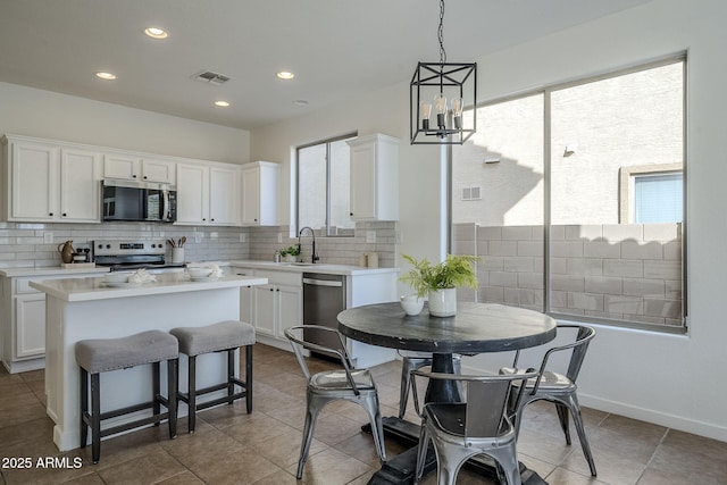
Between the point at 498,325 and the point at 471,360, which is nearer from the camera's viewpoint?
the point at 498,325

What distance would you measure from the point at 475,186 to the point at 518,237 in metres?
0.63

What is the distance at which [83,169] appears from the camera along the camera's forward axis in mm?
4695

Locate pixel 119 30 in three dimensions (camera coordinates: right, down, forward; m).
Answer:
(-1.85, -1.61, 3.37)

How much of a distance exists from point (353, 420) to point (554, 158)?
8.39 feet

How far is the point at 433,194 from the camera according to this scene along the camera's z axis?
14.0 feet

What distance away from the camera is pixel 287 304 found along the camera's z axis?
4.80 m

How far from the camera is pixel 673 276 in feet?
9.95

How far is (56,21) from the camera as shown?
10.6 ft

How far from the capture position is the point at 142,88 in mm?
4629

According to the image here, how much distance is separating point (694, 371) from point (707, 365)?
3.3 inches

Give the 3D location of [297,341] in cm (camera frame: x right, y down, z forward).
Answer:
(-33, 49, 221)

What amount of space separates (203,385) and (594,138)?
3455mm

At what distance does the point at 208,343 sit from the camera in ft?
9.32

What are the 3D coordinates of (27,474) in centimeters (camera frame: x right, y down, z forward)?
(-175, 121, 231)

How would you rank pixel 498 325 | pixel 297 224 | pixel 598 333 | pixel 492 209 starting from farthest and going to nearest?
pixel 297 224 → pixel 492 209 → pixel 598 333 → pixel 498 325

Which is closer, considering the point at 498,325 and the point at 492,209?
the point at 498,325

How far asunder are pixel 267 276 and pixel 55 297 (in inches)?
99.9

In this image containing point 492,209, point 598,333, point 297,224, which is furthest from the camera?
point 297,224

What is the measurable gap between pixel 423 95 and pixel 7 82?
4.18m

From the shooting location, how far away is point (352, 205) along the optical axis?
4.65m

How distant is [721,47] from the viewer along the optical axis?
2758mm

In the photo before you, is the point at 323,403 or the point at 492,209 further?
the point at 492,209
